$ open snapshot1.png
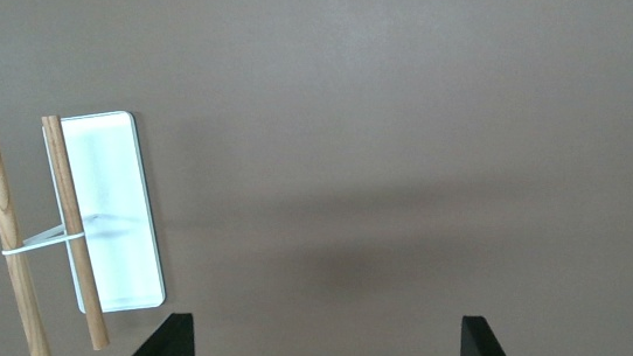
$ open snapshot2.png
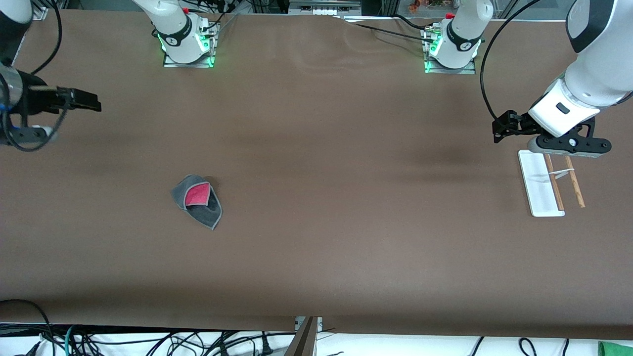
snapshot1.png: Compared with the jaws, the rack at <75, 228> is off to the left.
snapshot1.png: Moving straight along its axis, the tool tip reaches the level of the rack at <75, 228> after 0.264 metres.
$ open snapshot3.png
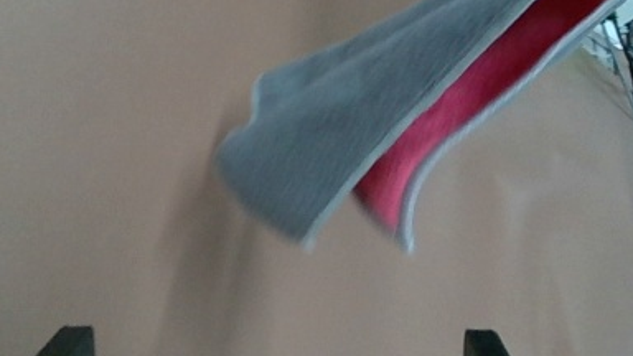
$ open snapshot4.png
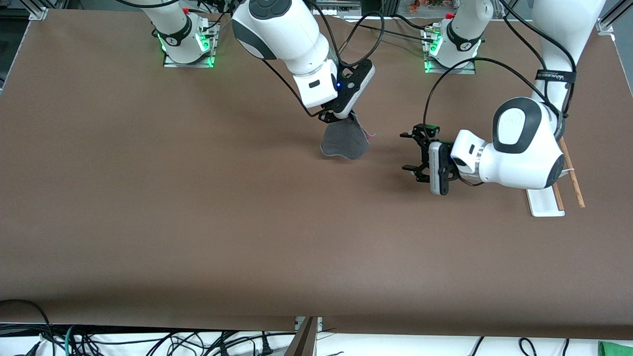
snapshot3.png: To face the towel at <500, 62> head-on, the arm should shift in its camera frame up.
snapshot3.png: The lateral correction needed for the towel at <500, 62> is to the right.
